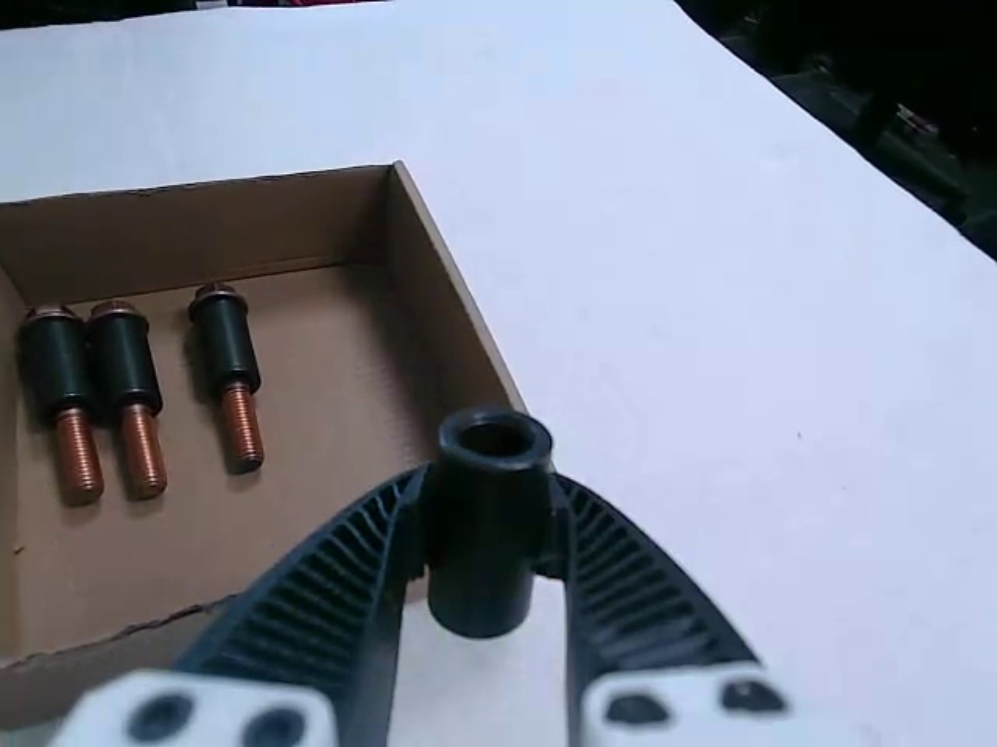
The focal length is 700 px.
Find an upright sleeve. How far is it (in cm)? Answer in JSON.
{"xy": [491, 537], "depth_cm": 11.9}
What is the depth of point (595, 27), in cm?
47.7
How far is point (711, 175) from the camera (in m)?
0.39
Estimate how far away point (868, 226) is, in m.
0.38
